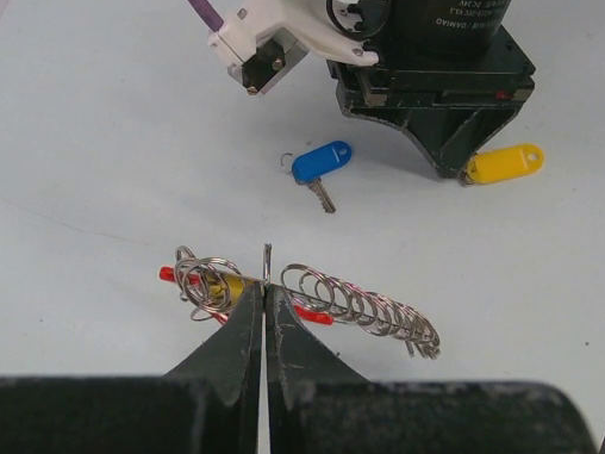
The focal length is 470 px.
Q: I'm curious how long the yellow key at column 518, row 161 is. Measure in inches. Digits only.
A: 2.0
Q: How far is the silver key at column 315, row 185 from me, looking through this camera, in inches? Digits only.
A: 14.3
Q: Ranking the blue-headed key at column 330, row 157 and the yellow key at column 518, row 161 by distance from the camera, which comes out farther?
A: blue-headed key
